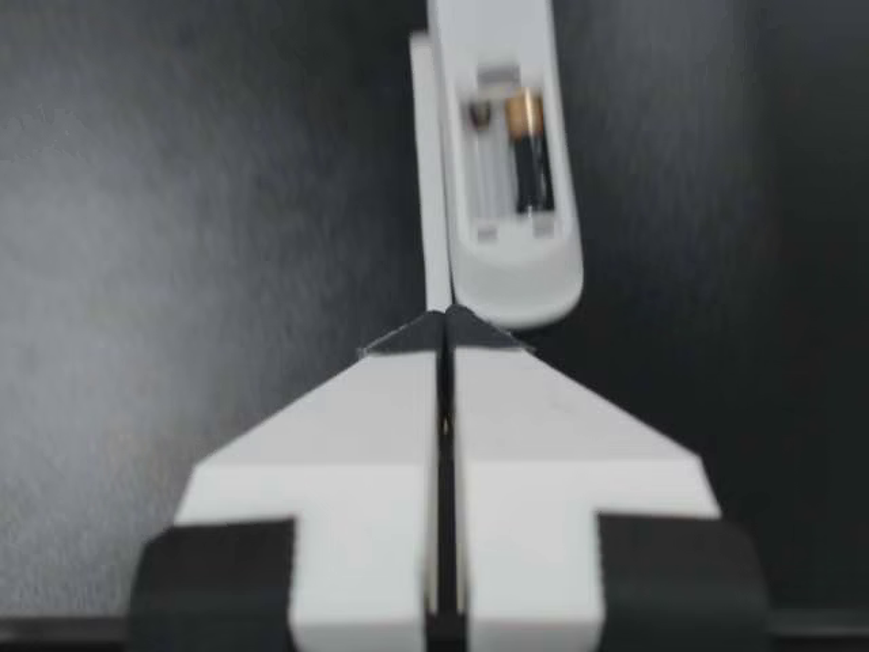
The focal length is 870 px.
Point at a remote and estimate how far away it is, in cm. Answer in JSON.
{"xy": [509, 260], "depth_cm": 30.3}
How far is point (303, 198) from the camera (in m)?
0.34
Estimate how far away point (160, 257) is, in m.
0.34
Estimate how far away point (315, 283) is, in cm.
33.0
